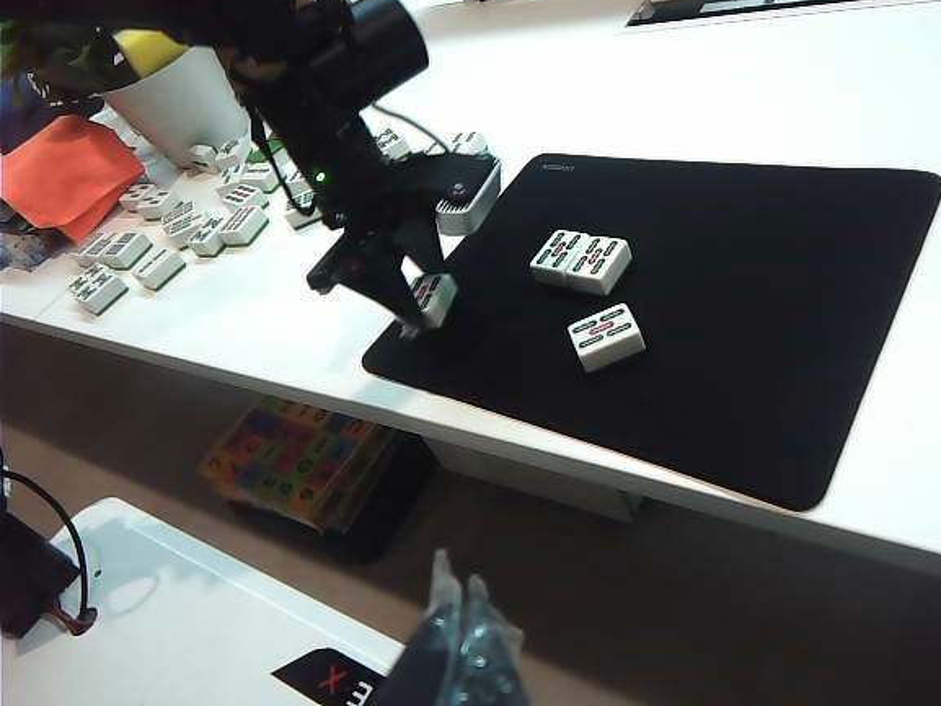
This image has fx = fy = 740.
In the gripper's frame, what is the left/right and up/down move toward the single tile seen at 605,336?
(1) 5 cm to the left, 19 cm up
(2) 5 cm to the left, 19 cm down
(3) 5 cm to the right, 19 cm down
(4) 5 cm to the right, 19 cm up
3
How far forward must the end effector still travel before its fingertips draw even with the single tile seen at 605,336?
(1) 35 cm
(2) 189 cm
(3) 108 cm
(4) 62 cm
1
